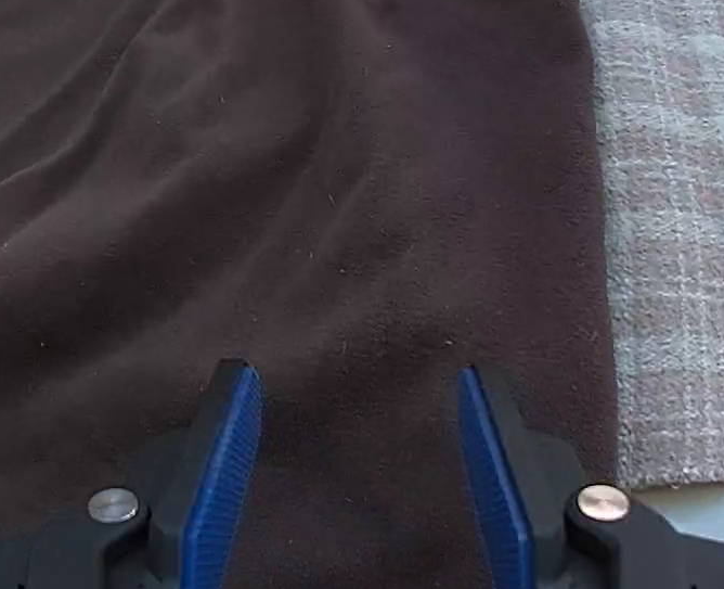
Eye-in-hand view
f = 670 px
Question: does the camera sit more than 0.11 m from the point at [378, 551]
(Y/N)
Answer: Y

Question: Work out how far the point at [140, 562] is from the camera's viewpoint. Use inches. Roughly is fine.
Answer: 3 in

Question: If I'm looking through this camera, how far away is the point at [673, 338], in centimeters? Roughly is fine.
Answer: 16 cm

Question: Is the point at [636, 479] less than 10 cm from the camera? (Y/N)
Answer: N

